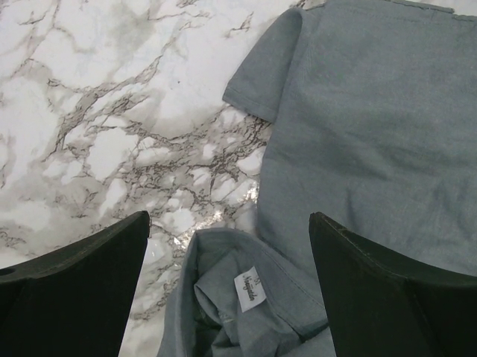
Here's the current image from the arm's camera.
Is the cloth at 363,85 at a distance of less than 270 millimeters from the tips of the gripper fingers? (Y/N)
Y
